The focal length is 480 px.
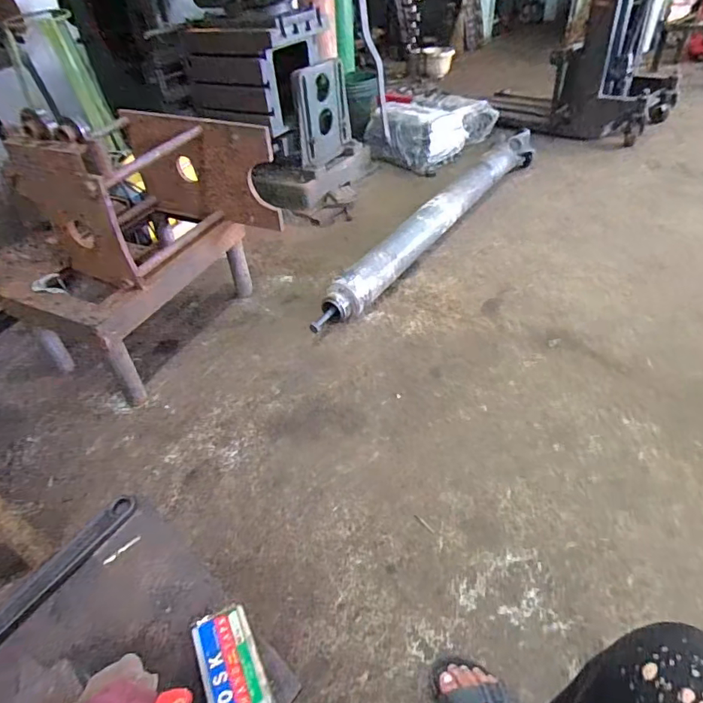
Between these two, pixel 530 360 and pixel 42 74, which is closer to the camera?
pixel 530 360

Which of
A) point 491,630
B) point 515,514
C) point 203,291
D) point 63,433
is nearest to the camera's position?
point 491,630

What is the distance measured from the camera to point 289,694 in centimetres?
48.7

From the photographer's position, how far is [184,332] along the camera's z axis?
5.067 feet

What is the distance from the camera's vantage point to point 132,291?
1220 millimetres

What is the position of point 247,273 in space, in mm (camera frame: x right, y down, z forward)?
(-348, -257, 1572)

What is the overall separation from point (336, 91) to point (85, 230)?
53.07 inches

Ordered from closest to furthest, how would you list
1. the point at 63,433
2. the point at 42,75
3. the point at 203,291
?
the point at 63,433
the point at 203,291
the point at 42,75

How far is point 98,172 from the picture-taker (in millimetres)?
1065

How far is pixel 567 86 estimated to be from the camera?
236.1 centimetres

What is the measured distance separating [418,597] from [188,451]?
0.642 m

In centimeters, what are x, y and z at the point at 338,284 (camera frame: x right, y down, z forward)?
(-4.3, -20.4, 145.5)

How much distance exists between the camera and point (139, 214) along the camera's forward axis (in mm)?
1624

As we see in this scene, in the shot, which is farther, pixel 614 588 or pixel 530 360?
pixel 530 360

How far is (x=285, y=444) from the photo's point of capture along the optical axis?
1.172 meters

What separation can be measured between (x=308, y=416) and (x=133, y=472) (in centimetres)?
44.2

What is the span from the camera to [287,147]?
1987mm

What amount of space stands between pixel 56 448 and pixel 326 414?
68.6 centimetres

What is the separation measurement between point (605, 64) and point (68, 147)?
2.346 m

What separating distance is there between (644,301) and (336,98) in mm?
1490

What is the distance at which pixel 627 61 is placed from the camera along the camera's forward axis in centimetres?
230.6

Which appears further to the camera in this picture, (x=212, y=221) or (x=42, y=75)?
(x=42, y=75)

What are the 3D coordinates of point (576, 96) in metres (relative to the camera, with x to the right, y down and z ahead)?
(1.099, -1.248, 2.362)
